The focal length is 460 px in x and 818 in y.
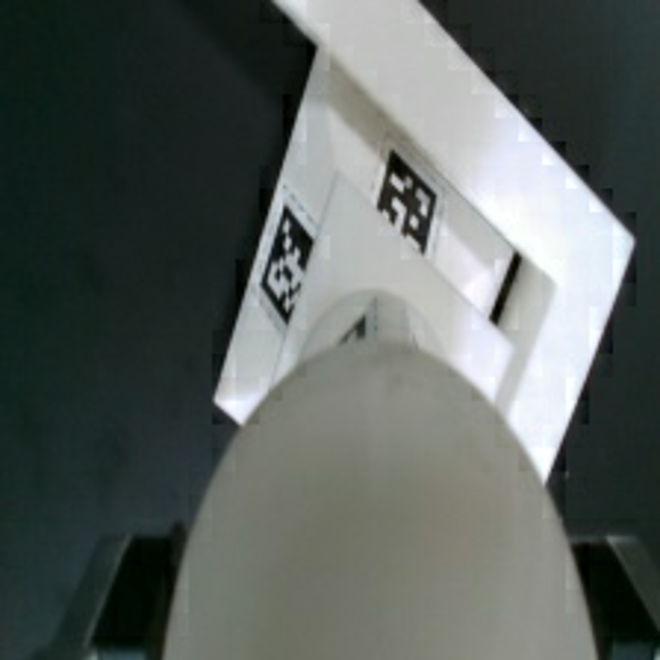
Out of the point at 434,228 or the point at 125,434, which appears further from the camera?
the point at 125,434

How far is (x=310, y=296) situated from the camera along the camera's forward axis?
127mm

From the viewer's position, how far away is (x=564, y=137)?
18.3 centimetres

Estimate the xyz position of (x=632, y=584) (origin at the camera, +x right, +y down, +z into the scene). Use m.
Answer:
(0.054, 0.026, 0.084)

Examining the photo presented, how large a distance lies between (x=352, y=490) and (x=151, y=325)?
14.9 cm

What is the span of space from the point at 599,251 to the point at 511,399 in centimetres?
4.1

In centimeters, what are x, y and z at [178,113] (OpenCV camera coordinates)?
(-6.0, -4.5, 17.8)

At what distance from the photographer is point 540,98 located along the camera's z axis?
181 mm

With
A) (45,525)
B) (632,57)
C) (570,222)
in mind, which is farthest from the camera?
(45,525)

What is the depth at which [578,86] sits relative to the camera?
7.11 inches

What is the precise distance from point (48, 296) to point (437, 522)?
0.18 meters

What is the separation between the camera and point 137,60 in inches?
6.91

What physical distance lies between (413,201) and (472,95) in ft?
0.10

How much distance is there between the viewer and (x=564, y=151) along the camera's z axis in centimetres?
18.4

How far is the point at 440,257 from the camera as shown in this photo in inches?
6.93

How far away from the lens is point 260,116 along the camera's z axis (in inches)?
7.06

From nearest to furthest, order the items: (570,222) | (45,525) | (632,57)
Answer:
1. (570,222)
2. (632,57)
3. (45,525)

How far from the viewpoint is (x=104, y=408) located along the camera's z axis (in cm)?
19.4

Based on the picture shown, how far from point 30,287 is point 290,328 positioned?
124 millimetres

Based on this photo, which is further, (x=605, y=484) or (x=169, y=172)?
(x=605, y=484)

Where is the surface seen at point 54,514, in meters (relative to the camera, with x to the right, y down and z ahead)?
(-0.120, 0.046, 0.200)

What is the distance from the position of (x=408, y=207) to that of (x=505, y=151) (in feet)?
0.12

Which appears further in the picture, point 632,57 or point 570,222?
point 632,57
